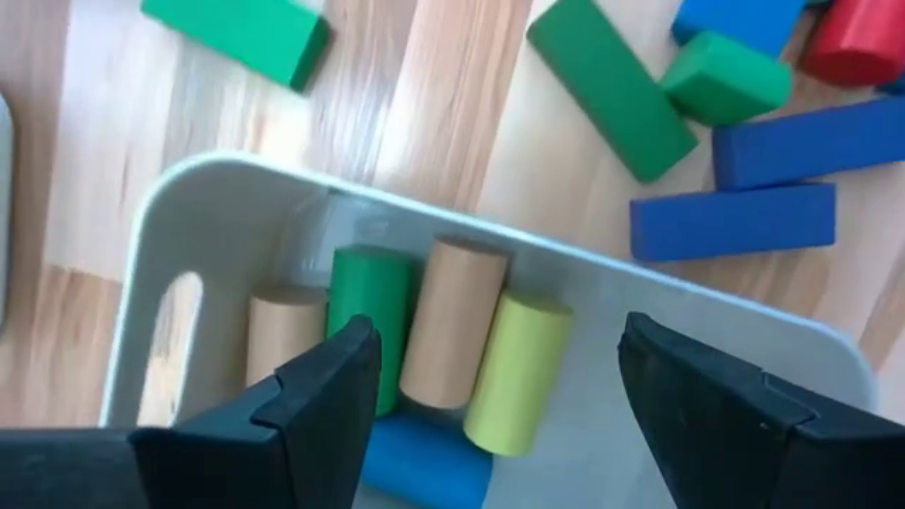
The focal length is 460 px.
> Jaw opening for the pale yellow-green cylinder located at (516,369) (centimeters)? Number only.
2.9
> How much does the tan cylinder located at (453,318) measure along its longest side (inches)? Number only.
2.4
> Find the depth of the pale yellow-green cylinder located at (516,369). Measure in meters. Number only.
0.168
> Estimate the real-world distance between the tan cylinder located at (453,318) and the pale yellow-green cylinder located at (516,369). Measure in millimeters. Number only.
30
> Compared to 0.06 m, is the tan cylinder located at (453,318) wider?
no
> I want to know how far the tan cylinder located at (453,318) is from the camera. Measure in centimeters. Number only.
16.5
